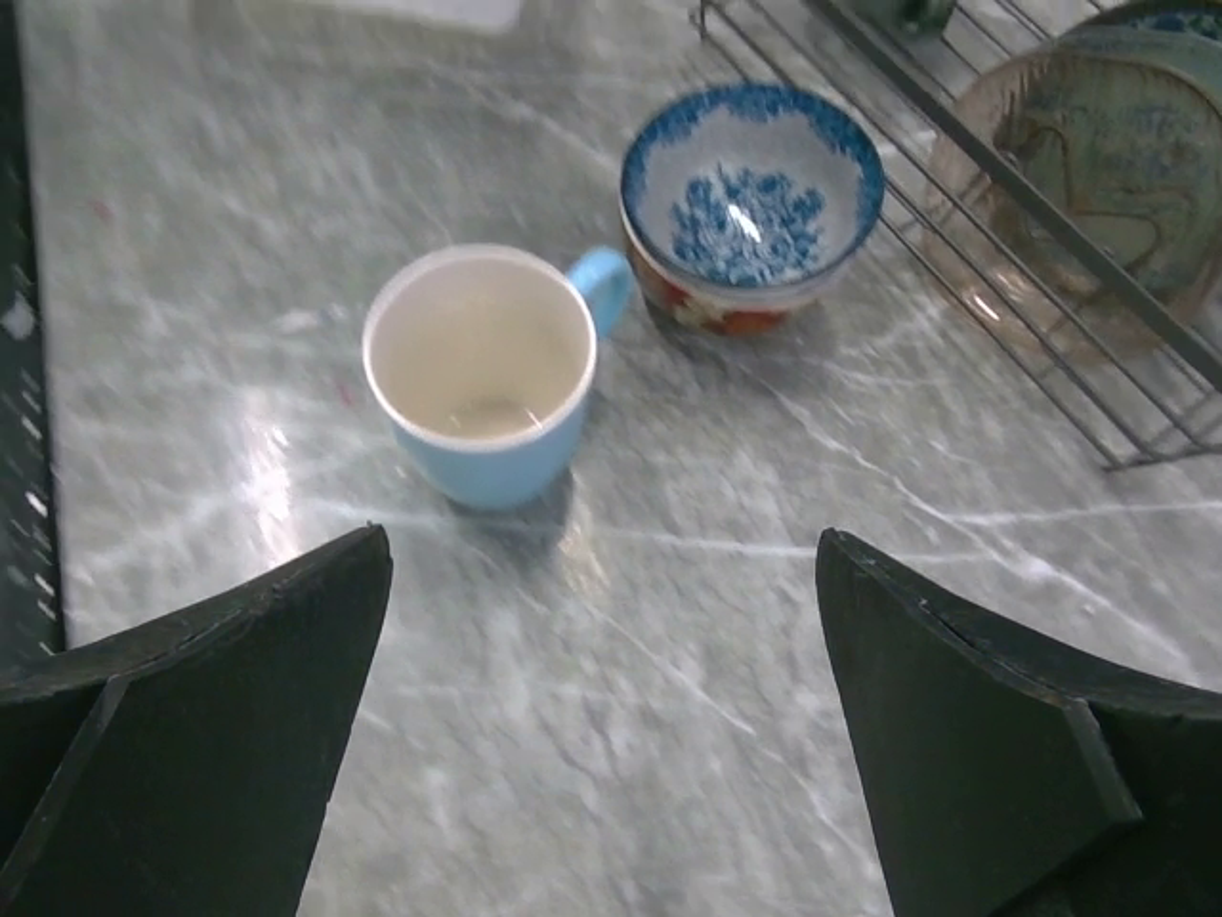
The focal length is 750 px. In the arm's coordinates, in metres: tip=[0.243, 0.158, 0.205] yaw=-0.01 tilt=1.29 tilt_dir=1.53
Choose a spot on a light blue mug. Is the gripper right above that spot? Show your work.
Light blue mug: pixel (482, 335)
Spot straight below the gripper: (572, 675)
Offset right in the picture ≈ -0.044 m
Offset up in the picture ≈ 0.130 m
Picture right, in the arm's axes = (cos(yaw), sin(yaw)) = (cos(-0.01), sin(-0.01)) = (1.000, -0.010)
Picture up, in the arm's axes = (-sin(yaw), cos(yaw)) = (0.010, 1.000)
Move = offset right × picture right + offset up × picture up = -0.044 × (1.000, -0.010) + 0.130 × (0.010, 1.000) = (-0.043, 0.130) m
Target = tip + move = (0.243, 0.158) + (-0.043, 0.130) = (0.200, 0.288) m
Length of the move = √((-0.043)² + 0.130²) = 0.137 m
Lined up (within 0.02 m)? 0.137 ≥ 0.02, so no
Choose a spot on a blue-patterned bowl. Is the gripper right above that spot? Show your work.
Blue-patterned bowl: pixel (753, 182)
Spot straight below the gripper: (572, 675)
Offset right in the picture ≈ 0.085 m
Offset up in the picture ≈ 0.242 m
Picture right, in the arm's axes = (cos(yaw), sin(yaw)) = (cos(-0.01), sin(-0.01)) = (1.000, -0.010)
Picture up, in the arm's axes = (-sin(yaw), cos(yaw)) = (0.010, 1.000)
Move = offset right × picture right + offset up × picture up = 0.085 × (1.000, -0.010) + 0.242 × (0.010, 1.000) = (0.087, 0.241) m
Target = tip + move = (0.243, 0.158) + (0.087, 0.241) = (0.330, 0.399) m
Length of the move = √(0.087² + 0.241²) = 0.256 m
Lined up (within 0.02 m)? 0.256 ≥ 0.02, so no
